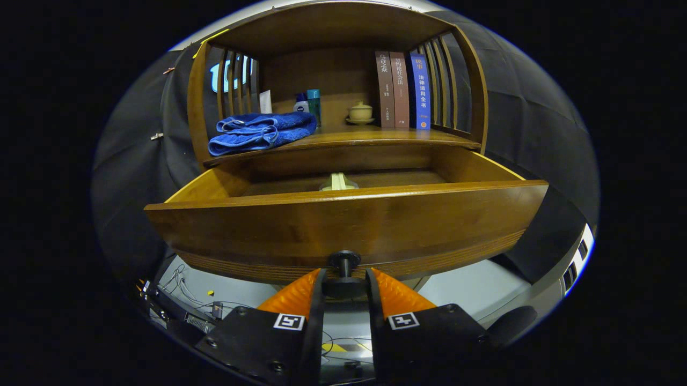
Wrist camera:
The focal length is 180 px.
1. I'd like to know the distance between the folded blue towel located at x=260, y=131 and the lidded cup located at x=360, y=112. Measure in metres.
0.299 meters.
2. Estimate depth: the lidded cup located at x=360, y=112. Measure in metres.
0.430 meters.
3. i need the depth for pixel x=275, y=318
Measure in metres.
0.061 meters.
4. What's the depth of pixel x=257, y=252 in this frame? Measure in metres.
0.144 meters.
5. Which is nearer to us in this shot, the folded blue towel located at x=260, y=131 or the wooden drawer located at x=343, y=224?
The wooden drawer.
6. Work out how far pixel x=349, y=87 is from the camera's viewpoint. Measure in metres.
0.458 meters.
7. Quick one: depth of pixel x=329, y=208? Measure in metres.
0.121 meters.
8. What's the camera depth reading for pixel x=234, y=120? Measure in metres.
0.265 meters.
